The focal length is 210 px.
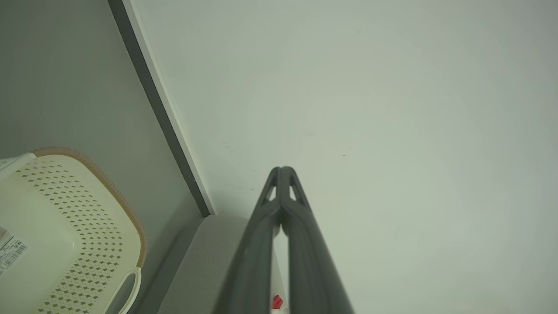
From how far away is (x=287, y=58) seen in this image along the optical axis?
1.733 feet

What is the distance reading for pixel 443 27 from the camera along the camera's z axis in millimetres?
456

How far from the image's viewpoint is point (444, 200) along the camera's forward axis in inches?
26.50

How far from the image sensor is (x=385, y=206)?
2.431 feet

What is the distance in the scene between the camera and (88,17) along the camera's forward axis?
1.433 feet

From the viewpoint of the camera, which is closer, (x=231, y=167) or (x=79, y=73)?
(x=79, y=73)

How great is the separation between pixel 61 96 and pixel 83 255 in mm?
330

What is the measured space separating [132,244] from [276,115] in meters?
0.474

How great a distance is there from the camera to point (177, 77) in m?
0.571

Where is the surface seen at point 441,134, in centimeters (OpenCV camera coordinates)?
(48.5, -9.6, 60.0)

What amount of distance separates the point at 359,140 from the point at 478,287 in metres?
0.928

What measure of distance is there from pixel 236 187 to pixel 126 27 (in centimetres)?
56.2

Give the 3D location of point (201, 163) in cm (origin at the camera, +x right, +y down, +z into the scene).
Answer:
(-26.9, -1.2, 73.4)

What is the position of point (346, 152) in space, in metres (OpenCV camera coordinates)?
(0.219, -0.046, 0.671)

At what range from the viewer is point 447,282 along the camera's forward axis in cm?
85.3

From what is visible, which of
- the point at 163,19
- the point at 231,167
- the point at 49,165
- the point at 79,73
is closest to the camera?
the point at 49,165

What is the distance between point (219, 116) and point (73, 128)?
338mm

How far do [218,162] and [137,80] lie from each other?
0.335 meters

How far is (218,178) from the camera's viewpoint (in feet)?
2.511

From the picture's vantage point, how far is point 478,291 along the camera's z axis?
861 millimetres

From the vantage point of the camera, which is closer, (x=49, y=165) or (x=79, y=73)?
(x=49, y=165)

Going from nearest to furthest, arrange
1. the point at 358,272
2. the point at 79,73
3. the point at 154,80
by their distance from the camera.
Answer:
the point at 79,73
the point at 154,80
the point at 358,272

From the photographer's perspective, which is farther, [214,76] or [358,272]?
[358,272]
